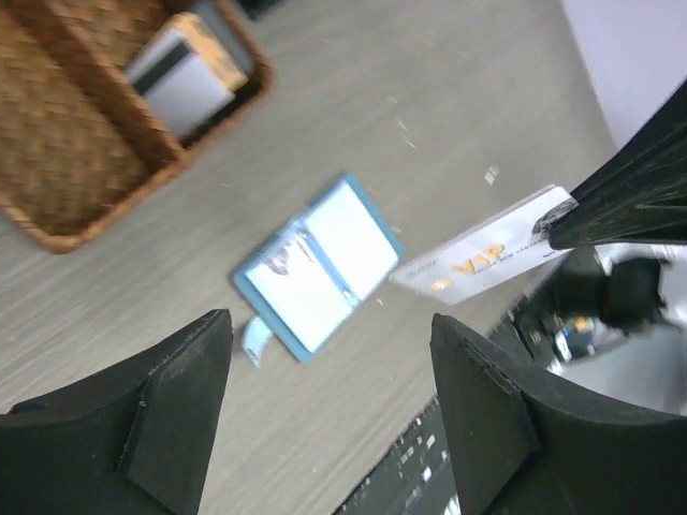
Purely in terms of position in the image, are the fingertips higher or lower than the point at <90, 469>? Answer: Higher
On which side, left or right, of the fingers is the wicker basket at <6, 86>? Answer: Left
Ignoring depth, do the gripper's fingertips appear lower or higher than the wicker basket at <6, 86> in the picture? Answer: Lower
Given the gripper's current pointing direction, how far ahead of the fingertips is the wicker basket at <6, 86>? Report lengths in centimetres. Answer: 21.0 centimetres
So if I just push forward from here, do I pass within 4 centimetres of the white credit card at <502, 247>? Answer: No
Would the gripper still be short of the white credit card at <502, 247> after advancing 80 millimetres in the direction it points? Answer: No
